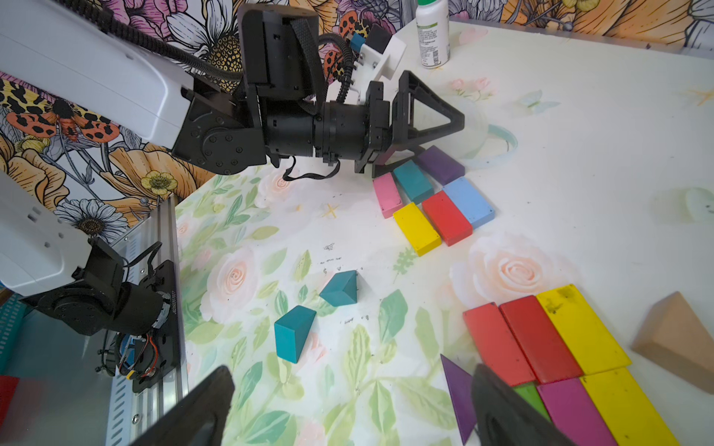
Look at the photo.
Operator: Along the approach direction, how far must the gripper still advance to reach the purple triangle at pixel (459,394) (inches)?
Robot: about 2.2 inches
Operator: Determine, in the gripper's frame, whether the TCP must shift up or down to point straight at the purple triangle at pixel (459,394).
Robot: down
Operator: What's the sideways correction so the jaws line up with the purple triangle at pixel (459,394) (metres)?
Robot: right by 0.082 metres
